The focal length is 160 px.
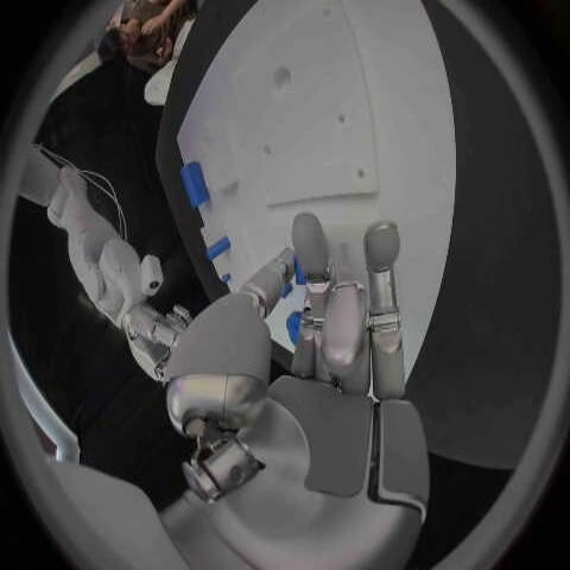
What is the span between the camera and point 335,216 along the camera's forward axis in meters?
0.127

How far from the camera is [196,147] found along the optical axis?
0.184 meters

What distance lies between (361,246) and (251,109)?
14.4 cm

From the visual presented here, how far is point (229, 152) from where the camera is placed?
0.506 ft

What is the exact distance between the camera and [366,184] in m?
0.097

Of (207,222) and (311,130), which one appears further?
(207,222)

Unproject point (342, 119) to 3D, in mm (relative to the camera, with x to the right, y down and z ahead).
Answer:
(38, -91, 85)

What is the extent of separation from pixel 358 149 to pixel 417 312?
4.80 inches

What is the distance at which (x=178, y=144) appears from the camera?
0.686ft

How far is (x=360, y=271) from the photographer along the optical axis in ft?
0.440

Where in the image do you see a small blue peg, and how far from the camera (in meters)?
(292, 325), 0.223 meters

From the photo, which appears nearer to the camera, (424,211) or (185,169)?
(424,211)

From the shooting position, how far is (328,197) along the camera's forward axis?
4.87 inches

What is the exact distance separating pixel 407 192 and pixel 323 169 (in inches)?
2.52

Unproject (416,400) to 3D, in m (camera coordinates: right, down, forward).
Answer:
(0.176, 0.126, 0.157)

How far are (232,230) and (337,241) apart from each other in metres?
0.150

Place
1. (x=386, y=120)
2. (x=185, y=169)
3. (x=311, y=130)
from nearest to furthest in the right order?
(x=386, y=120) → (x=311, y=130) → (x=185, y=169)

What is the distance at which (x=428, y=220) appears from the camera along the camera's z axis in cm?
8.7
